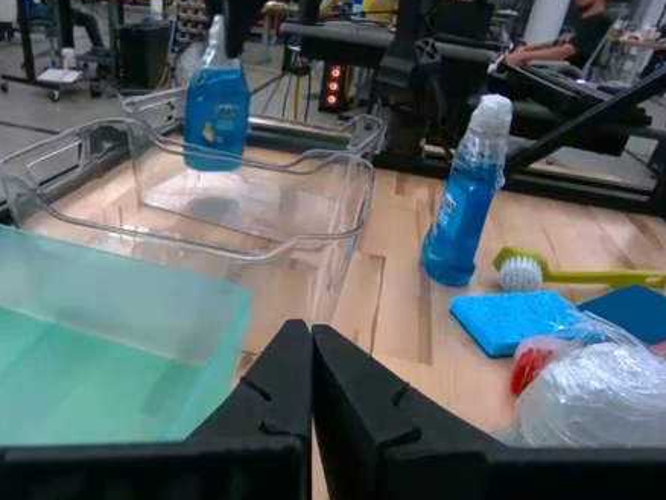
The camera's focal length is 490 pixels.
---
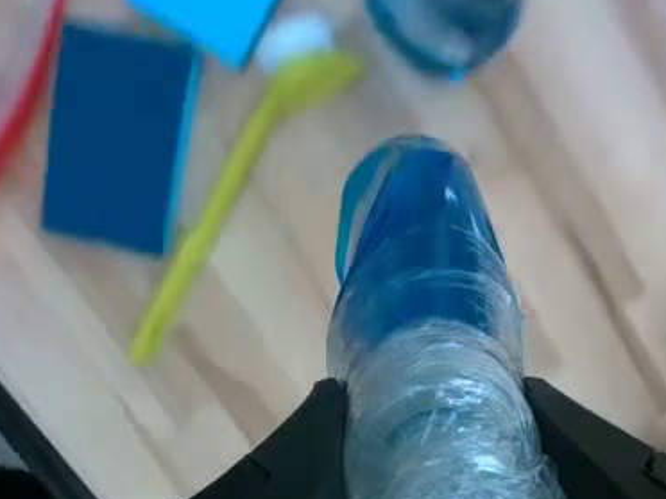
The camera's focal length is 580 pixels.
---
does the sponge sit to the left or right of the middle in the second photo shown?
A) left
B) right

A

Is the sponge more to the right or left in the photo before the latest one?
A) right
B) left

A

